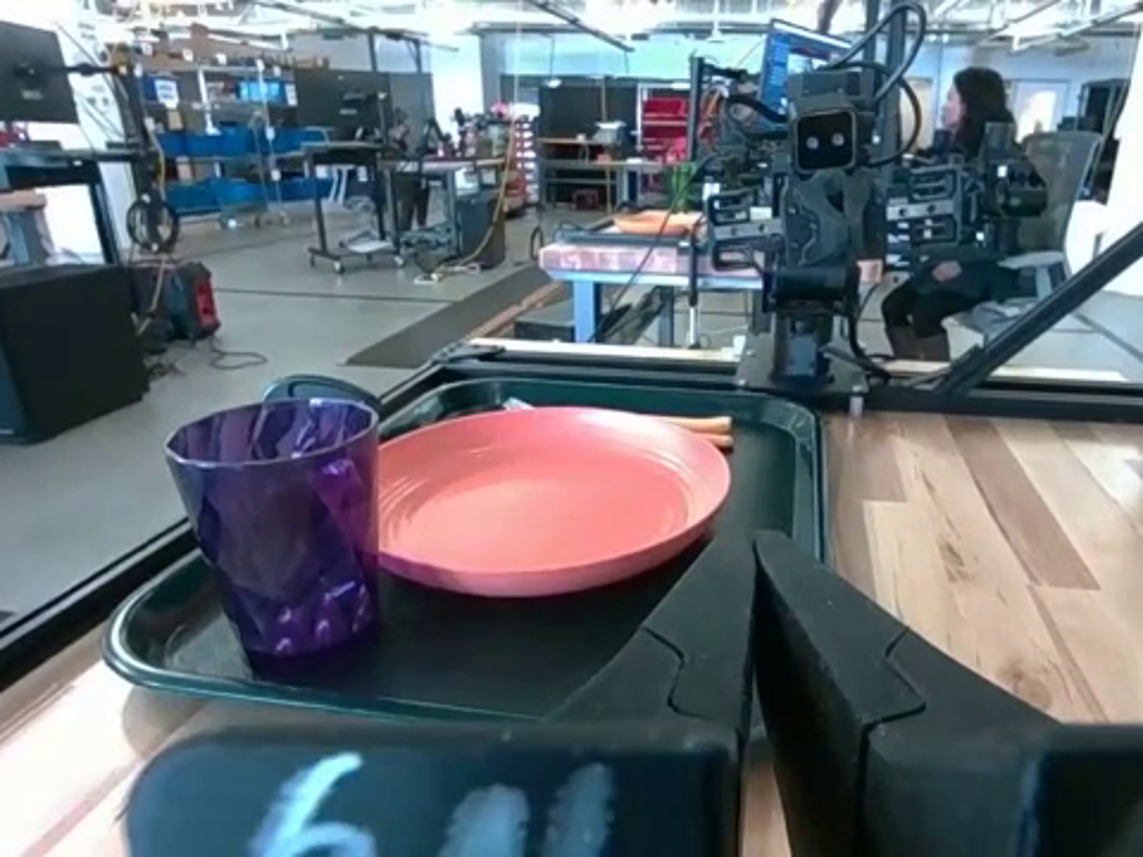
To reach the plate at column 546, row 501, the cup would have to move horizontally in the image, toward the right.
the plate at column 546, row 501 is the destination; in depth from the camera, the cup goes farther
